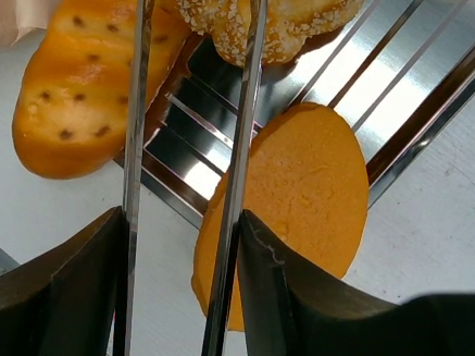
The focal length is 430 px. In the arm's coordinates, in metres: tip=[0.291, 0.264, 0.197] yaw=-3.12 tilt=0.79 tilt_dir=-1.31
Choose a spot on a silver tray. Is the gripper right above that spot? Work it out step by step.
Silver tray: at (452, 7)
Spot straight below the gripper: (245, 163)
Error right in the picture ≈ 0.133 m
Error up in the picture ≈ 0.107 m
Picture right, in the arm's axes = (cos(yaw), sin(yaw)) = (cos(-3.12), sin(-3.12)) = (-1.000, -0.022)
Picture up, in the arm's axes = (-sin(yaw), cos(yaw)) = (0.022, -1.000)
Move = error right × picture right + error up × picture up = 0.133 × (-1.000, -0.022) + 0.107 × (0.022, -1.000) = (-0.131, -0.110) m
Target = tip + move = (0.291, 0.264) + (-0.131, -0.110) = (0.160, 0.154) m
Length of the move = √((-0.131)² + (-0.110)²) = 0.171 m
Lined up (within 0.02 m)? 0.171 ≥ 0.02, so no
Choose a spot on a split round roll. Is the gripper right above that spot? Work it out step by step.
Split round roll: at (308, 185)
Spot straight below the gripper: (245, 163)
Error right in the picture ≈ 0.046 m
Error up in the picture ≈ -0.007 m
Picture right, in the arm's axes = (cos(yaw), sin(yaw)) = (cos(-3.12), sin(-3.12)) = (-1.000, -0.022)
Picture up, in the arm's axes = (-sin(yaw), cos(yaw)) = (0.022, -1.000)
Move = error right × picture right + error up × picture up = 0.046 × (-1.000, -0.022) + (-0.007) × (0.022, -1.000) = (-0.046, 0.006) m
Target = tip + move = (0.291, 0.264) + (-0.046, 0.006) = (0.245, 0.270) m
Length of the move = √((-0.046)² + 0.006²) = 0.046 m
Lined up (within 0.02 m)? 0.046 ≥ 0.02, so no
